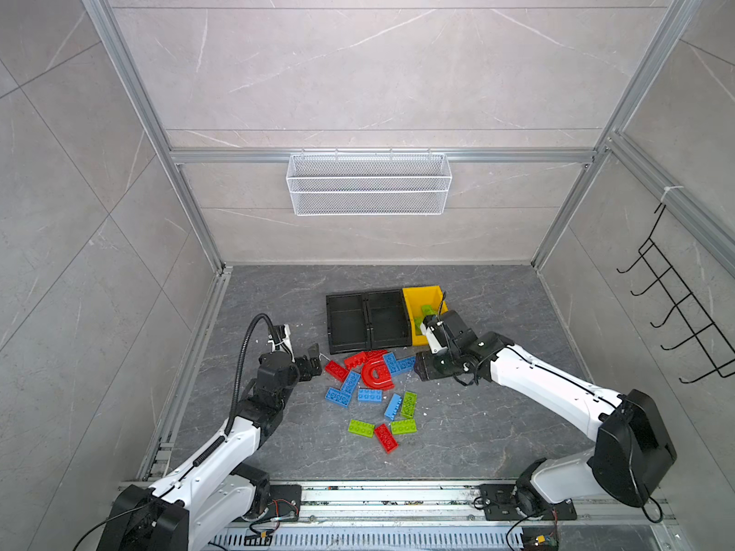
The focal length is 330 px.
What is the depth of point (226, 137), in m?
0.913
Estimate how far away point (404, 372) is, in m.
0.962
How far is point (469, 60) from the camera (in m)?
0.775
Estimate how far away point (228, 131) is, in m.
0.899
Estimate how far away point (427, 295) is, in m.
1.066
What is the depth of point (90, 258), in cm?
68.4
